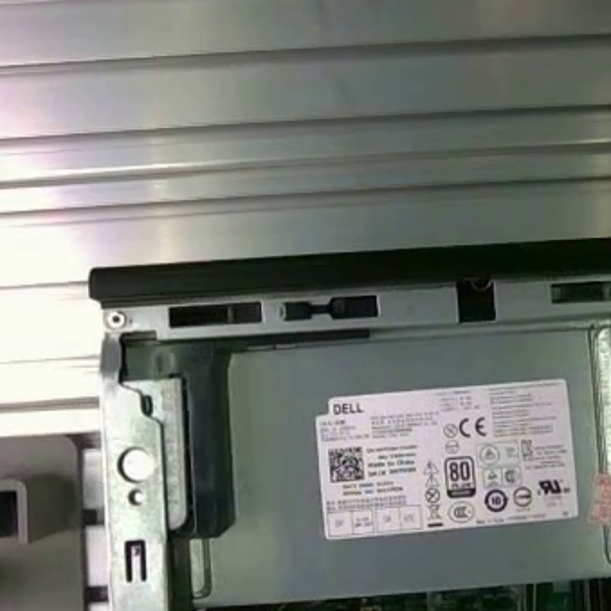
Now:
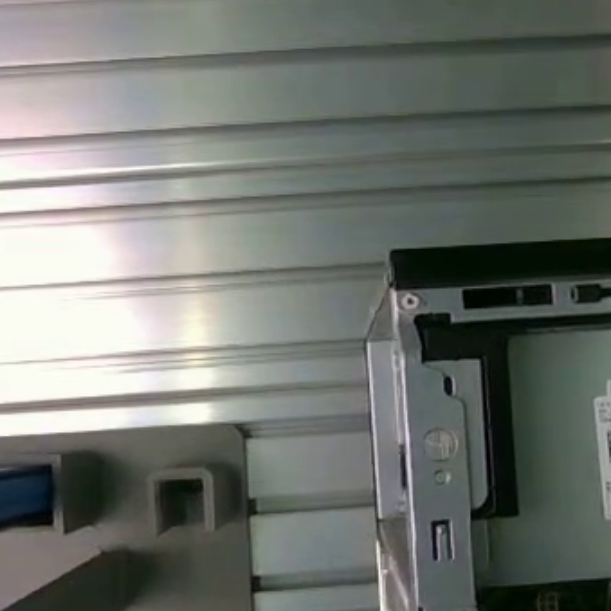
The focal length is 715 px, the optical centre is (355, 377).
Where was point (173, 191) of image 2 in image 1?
[13, 202]
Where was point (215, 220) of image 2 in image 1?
[54, 230]
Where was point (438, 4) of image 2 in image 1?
[282, 12]
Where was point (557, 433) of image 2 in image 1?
[277, 452]
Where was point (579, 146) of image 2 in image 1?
[423, 155]
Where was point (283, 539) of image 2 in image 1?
hidden
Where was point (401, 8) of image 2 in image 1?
[244, 16]
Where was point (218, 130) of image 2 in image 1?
[59, 140]
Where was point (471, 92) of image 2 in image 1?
[313, 101]
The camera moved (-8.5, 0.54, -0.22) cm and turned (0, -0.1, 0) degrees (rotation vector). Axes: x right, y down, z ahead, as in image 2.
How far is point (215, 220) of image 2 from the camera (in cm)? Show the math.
Match in image 1: (54, 230)
Lens distortion: small
With the camera's turn undone = (54, 230) rotated by (0, 0.1, 0) degrees = (55, 230)
Parallax in x = 55 - 215 = -160 px
Pixels from centre = 55 - 355 = -300 px
Depth = (focal length * move right - pixels from centre * move ahead) / parallax = (715 * (-8.5) - (-300) * (-0.22)) / (-160) = (-6077.5 - 66) / (-160) = -6143.5 / (-160) = 38.4 cm
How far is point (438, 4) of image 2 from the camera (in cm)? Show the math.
Match in image 1: (282, 12)
Lens distortion: small
With the camera's turn undone = (282, 12) rotated by (0, 0.1, 0) degrees = (283, 12)
Parallax in x = 283 - 438 = -155 px
Pixels from centre = 283 - 355 = -72 px
Depth = (focal length * move right - pixels from centre * move ahead) / parallax = (715 * (-8.5) - (-72) * (-0.22)) / (-155) = (-6077.5 - 15.84) / (-155) = -6093.34 / (-155) = 39.3 cm
